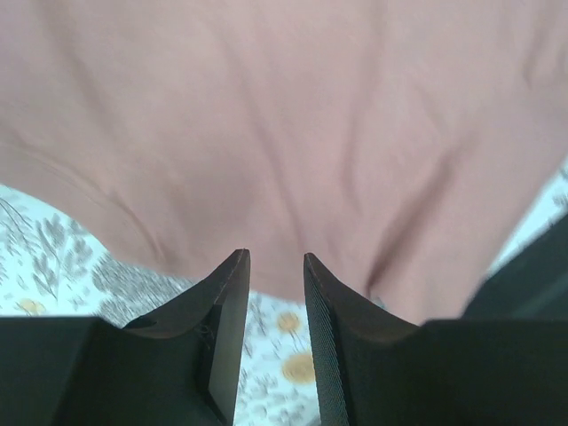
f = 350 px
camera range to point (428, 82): 19.9 cm
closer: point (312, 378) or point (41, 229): point (312, 378)
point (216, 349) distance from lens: 7.4 cm
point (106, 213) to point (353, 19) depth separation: 4.1 cm
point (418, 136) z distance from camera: 21.3 cm
